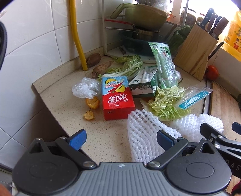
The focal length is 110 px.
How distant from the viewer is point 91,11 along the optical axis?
284 mm

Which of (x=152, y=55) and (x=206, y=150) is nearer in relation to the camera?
(x=206, y=150)

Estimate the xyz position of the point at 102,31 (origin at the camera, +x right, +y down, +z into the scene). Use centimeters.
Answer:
(-7.3, -29.0, 38.1)

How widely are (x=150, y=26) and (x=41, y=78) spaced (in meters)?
0.430

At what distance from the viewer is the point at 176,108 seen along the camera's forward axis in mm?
221

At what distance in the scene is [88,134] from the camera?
0.222m

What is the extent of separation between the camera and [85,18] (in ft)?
0.948

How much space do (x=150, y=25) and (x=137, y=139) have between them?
40.2 centimetres

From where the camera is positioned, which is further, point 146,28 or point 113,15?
point 146,28

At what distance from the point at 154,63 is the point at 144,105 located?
253mm

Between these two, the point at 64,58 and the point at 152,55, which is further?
the point at 152,55

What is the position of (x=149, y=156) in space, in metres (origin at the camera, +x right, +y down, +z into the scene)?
(0.050, 0.092, 0.179)

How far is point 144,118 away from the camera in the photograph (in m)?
0.208

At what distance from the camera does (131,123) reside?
0.210 m

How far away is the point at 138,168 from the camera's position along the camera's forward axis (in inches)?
2.19

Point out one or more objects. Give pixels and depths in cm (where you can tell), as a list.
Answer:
- yellow hose [77, 34]: 29.0 cm
- red drink carton [116, 99]: 23.8 cm
- crumpled clear bag [86, 89]
- green snack bag [164, 66]: 27.5 cm
- green box [143, 84]: 23.2 cm
- blue-striped wrapper [194, 98]: 23.6 cm

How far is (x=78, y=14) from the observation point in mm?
260

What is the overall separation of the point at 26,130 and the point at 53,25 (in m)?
0.383
